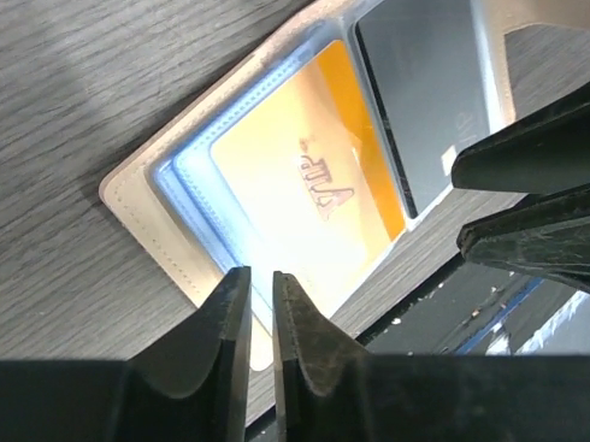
I'm trying to figure out the layout here. Is the glossy orange card seen at (305, 183) on the left or the right of the matte grey card seen at (425, 70) in the photo?
Answer: Left.
If the gripper were moved 0.07 m forward, would its fingertips pass beyond the glossy orange card seen at (305, 183)? Reply YES or NO.
Answer: YES.
Image-space vertical direction needed to move the glossy orange card seen at (305, 183) onto the matte grey card seen at (425, 70): up or down?
Answer: Up.
